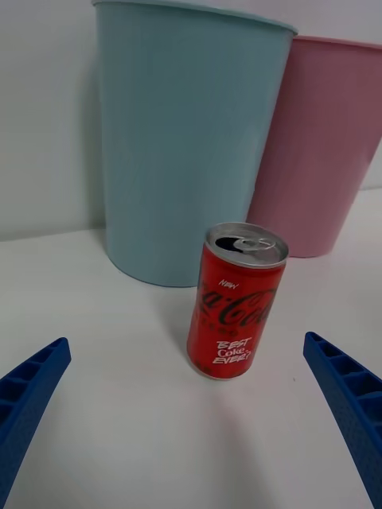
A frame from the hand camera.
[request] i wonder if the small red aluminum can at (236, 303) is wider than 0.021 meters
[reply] yes
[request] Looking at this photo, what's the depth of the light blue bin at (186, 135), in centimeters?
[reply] Around 23.6 centimeters.
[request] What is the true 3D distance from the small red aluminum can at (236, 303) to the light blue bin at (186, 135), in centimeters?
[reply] About 13.3 centimeters apart.
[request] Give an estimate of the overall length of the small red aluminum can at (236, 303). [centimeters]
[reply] Roughly 11.1 centimeters.
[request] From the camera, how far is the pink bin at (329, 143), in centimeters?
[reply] The camera is 31.4 centimeters from the pink bin at (329, 143).
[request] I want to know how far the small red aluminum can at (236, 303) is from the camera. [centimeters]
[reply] 18.5 centimeters.
